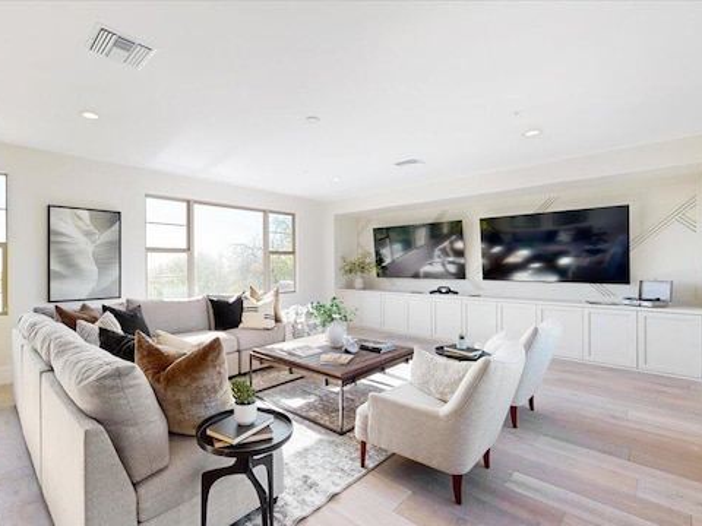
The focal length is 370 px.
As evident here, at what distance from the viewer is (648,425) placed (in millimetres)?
3207

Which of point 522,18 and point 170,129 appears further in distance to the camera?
point 170,129

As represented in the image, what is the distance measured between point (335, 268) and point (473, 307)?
271 centimetres

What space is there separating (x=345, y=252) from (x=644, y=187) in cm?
465

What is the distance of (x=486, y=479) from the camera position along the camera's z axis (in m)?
2.31

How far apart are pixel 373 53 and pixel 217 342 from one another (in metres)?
1.95

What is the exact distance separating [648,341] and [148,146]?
596 cm

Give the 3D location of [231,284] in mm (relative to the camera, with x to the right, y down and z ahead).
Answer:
(-1944, 345, 5793)

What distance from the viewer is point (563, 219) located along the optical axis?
5.43m

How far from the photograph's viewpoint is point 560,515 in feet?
6.66

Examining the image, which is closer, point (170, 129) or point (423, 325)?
point (170, 129)

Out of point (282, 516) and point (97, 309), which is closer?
point (282, 516)

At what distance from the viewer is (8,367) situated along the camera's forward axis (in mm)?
3591

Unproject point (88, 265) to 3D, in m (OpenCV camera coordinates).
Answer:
(-3.15, 0.03, 4.11)

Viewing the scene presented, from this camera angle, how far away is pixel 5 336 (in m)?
3.56

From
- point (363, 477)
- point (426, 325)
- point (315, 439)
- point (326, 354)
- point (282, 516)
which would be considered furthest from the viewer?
point (426, 325)

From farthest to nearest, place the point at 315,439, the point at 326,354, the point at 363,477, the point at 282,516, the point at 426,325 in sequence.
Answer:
1. the point at 426,325
2. the point at 326,354
3. the point at 315,439
4. the point at 363,477
5. the point at 282,516

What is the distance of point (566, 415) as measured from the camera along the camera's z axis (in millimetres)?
3330

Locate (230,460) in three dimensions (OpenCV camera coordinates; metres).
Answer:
(-0.59, 0.96, 1.74)

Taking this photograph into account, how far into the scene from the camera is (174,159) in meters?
4.33

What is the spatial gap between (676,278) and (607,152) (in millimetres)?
1761

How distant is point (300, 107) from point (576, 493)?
3163 millimetres

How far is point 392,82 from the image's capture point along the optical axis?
2.71 meters
